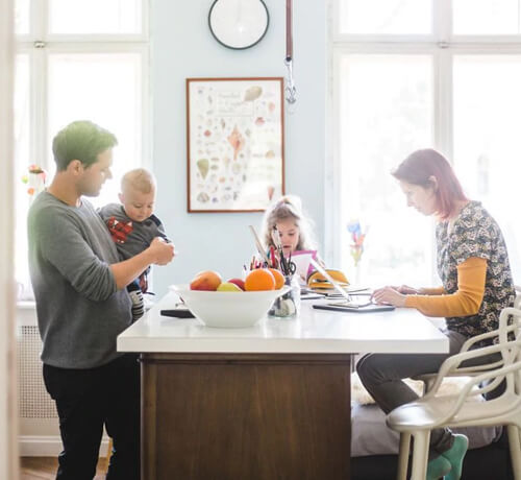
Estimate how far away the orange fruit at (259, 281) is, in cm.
169.7
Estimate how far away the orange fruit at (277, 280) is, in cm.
181.8
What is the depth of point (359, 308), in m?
2.037
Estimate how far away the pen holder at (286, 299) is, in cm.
188.0
